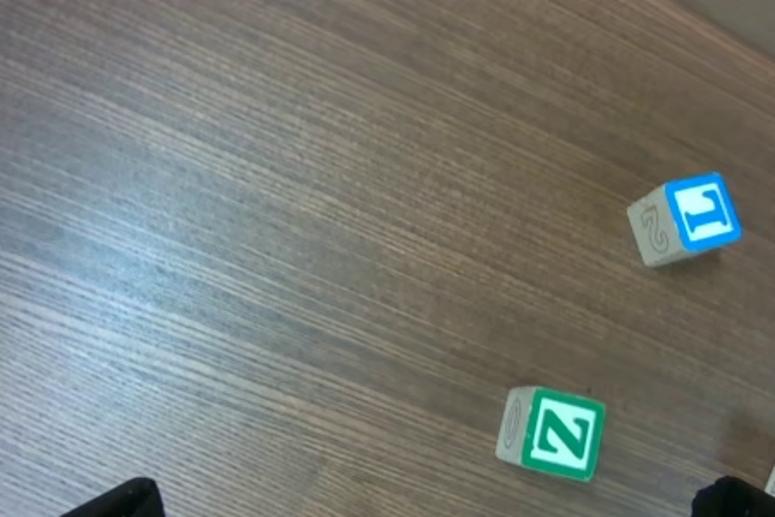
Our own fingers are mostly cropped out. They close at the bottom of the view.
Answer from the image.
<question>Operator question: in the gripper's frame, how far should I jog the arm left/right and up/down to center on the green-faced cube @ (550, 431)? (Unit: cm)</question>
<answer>right 4 / down 6</answer>
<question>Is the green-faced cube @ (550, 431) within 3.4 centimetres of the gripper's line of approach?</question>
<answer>Nope.</answer>
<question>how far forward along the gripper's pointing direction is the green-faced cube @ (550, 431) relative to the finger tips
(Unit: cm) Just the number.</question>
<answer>10</answer>
